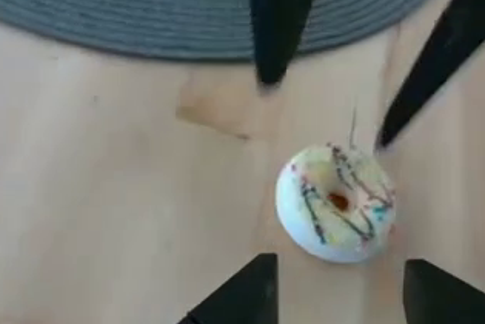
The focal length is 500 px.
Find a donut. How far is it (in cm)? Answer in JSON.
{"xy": [334, 192], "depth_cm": 19.3}
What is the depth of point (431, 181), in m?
0.228
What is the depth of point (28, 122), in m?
0.191
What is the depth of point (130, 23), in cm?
22.2
